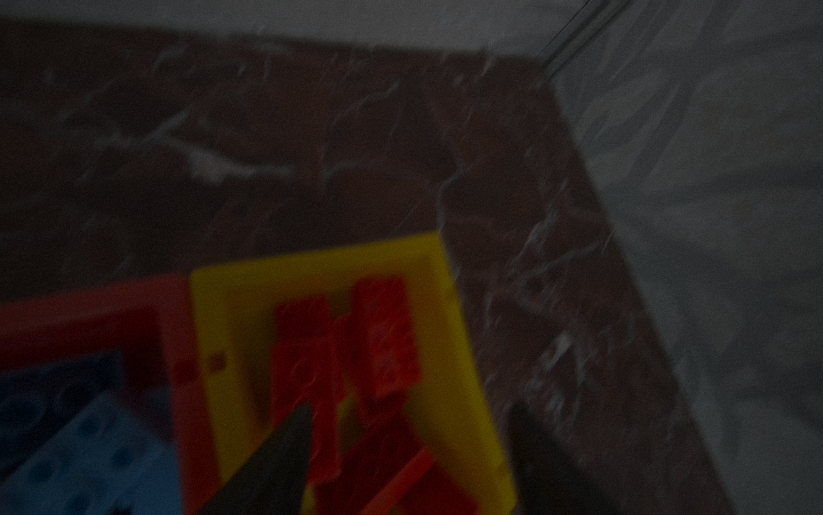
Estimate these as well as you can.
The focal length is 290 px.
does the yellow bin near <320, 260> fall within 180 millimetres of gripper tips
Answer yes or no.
yes
